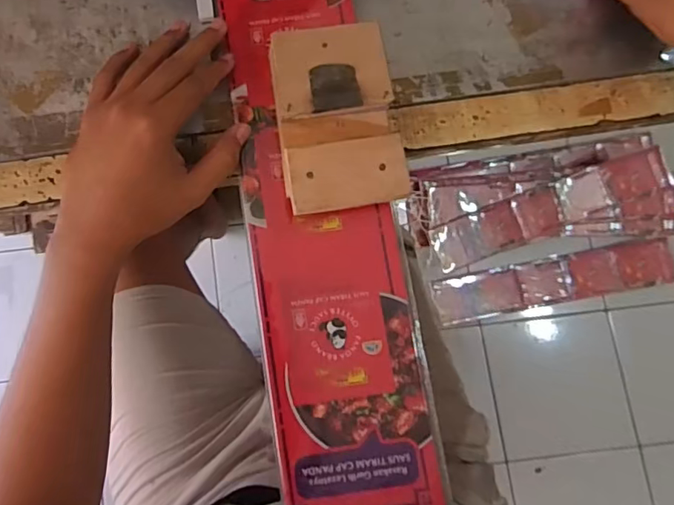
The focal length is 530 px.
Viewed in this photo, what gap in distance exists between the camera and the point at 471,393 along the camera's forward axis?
1.347 m

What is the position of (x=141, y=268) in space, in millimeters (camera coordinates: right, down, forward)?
(-265, 21, 684)

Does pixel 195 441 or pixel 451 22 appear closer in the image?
pixel 451 22

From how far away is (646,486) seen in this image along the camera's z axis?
1.403 meters

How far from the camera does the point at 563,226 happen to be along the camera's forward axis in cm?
133.3

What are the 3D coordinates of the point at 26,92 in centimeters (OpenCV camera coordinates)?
(-23.5, -12.1, 35.6)

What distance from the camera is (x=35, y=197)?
1.174 feet

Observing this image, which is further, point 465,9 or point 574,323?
point 574,323

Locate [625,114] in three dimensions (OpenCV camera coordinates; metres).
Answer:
(0.213, -0.109, 0.442)

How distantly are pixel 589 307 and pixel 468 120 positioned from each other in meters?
1.130

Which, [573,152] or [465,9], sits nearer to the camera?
[465,9]

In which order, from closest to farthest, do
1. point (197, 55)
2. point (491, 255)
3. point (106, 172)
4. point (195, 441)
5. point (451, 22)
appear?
point (106, 172), point (197, 55), point (451, 22), point (195, 441), point (491, 255)

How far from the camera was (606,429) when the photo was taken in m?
1.447

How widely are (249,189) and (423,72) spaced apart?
0.528ft

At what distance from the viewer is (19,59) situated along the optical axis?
35.7 cm

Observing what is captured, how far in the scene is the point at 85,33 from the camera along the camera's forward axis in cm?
36.9

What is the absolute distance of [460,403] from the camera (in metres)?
0.597

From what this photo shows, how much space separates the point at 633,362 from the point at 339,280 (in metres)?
1.236

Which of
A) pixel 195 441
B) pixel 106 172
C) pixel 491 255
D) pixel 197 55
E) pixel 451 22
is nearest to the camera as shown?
pixel 106 172

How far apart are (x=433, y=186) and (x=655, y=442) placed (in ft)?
2.483

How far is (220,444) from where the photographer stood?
0.548 meters

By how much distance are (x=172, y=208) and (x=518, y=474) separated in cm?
124.5

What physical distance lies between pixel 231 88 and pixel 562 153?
1.239m
